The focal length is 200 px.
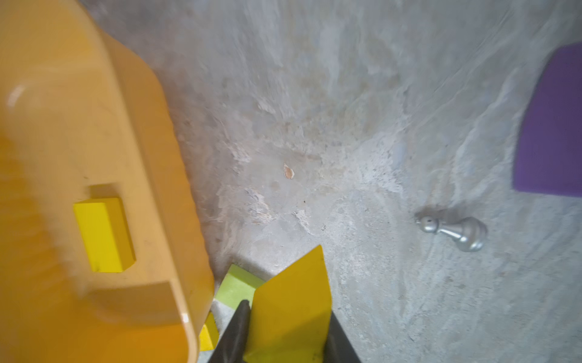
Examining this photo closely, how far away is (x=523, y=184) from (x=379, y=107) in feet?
0.39

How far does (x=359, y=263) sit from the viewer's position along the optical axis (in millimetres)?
183

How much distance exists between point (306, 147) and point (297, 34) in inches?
2.96

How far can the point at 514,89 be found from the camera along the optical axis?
145mm

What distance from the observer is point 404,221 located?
0.562ft

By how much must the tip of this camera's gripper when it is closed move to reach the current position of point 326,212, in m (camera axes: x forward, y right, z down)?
(0.079, 0.036, -0.034)

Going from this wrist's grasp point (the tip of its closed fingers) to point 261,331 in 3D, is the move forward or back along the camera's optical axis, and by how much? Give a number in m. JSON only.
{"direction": "back", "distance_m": 0.017}

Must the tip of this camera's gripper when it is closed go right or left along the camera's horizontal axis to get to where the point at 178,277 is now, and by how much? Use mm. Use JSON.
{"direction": "left", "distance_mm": 66}

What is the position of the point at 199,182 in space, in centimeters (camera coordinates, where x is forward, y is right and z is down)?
(17.6, -7.2, -0.8)

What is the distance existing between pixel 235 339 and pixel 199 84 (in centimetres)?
16.1

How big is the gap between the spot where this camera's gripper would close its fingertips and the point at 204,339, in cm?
14.8

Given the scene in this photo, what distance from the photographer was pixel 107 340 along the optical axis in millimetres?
192

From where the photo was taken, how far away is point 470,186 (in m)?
0.16

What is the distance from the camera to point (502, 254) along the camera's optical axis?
6.76 inches

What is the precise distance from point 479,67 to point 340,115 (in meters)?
0.10

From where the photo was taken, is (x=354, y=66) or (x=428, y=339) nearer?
(x=354, y=66)

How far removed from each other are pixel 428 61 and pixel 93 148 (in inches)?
10.61

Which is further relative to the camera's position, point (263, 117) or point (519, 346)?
point (519, 346)

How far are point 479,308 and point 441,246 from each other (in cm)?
7.0

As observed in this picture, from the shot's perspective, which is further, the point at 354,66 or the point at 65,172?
the point at 65,172

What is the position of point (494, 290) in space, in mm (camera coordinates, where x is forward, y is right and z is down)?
(179, 187, 81)

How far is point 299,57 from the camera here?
0.15 meters

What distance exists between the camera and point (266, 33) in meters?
0.15

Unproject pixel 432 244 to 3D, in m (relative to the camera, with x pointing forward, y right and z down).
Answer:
(0.174, 0.128, 0.042)

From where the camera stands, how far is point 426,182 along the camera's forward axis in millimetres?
163
